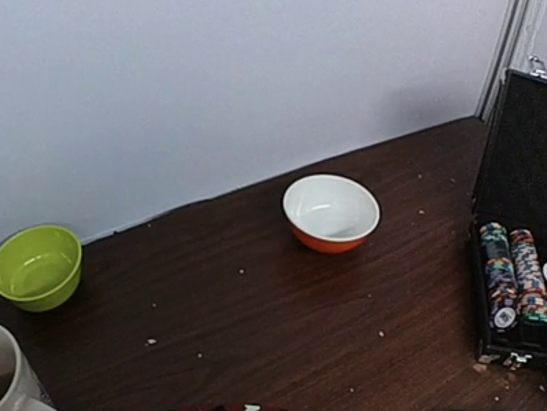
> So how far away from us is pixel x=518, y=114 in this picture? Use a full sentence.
The distance between the lens and pixel x=518, y=114 is 21.4 inches.
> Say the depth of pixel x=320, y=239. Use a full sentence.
Judging by eye, pixel x=320, y=239 is 20.5 inches from the camera.
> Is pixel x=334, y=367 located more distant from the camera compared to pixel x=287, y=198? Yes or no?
No
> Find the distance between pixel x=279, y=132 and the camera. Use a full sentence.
Looking through the camera, pixel x=279, y=132 is about 25.6 inches away.
